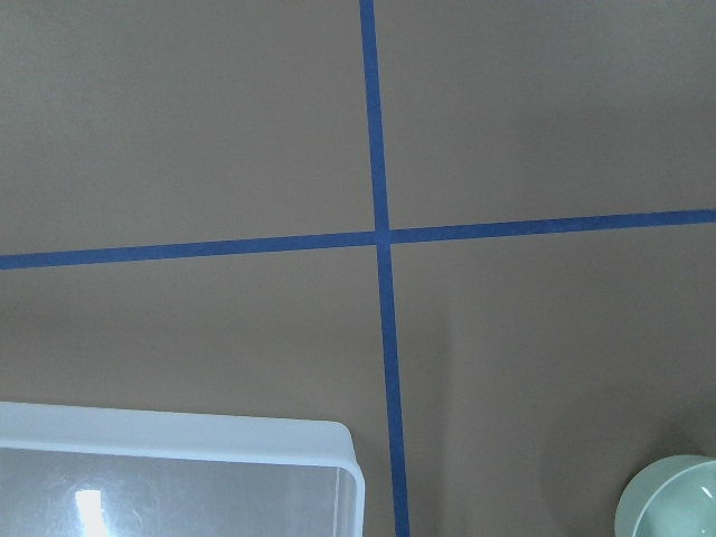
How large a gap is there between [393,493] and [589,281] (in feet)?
0.662

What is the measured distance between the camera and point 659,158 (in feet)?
1.195

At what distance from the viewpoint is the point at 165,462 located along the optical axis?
0.362 meters

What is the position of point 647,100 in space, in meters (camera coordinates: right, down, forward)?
(0.203, -0.121, 0.365)

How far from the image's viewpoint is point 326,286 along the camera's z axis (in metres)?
0.365

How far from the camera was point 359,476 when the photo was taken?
0.263m

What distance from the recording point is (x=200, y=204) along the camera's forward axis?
0.365 metres

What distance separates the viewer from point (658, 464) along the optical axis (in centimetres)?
35.6

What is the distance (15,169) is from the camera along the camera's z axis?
36.6 cm

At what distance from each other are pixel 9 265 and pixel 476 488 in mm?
363

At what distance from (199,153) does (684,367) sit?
1.217 feet

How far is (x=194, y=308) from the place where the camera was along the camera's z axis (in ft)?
1.197

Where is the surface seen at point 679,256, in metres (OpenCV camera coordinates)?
(0.225, -0.010, 0.363)

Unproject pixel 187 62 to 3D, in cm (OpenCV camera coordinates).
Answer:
(-12.1, -14.8, 36.6)

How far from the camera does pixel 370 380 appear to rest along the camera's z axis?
1.193 ft

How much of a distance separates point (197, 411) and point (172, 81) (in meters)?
0.233

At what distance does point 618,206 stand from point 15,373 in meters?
0.439

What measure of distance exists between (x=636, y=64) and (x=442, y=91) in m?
0.138
